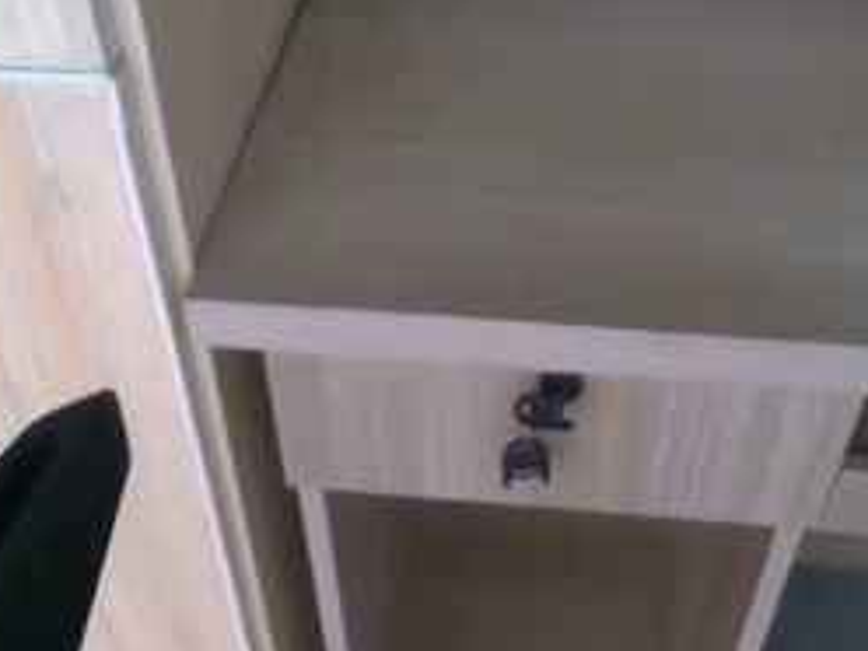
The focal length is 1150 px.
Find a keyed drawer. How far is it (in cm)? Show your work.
Pixel: (680, 449)
Edges: (277, 421), (839, 460)
Span in pixels = √((839 - 277)² + (460 - 421)²) = 563 px
Real span ≈ 28.2 cm
Depth = focal length · real span / span in pixels = 1150 · 28.2 / 563 = 57.6 cm
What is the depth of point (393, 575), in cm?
101.3
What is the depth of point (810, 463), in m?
0.567
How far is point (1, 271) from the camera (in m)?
0.508
